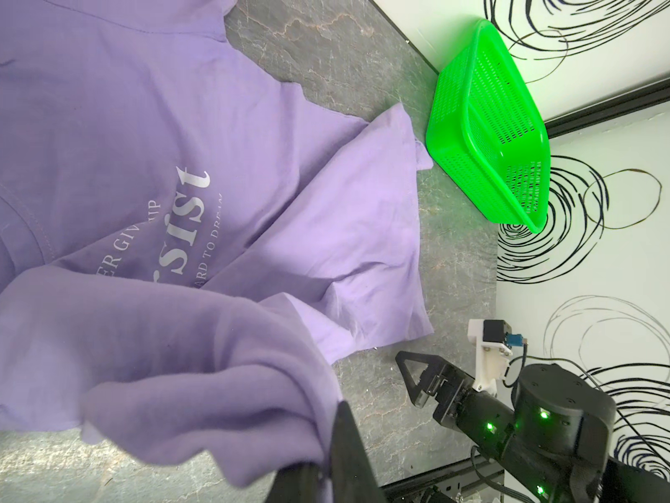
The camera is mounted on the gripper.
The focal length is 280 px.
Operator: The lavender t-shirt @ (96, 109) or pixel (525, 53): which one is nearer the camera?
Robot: The lavender t-shirt @ (96, 109) is nearer the lens.
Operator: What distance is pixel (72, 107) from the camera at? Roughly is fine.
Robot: Estimated at 22 centimetres.
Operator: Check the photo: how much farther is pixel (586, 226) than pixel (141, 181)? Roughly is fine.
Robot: Pixel (586, 226) is 40 centimetres farther back.
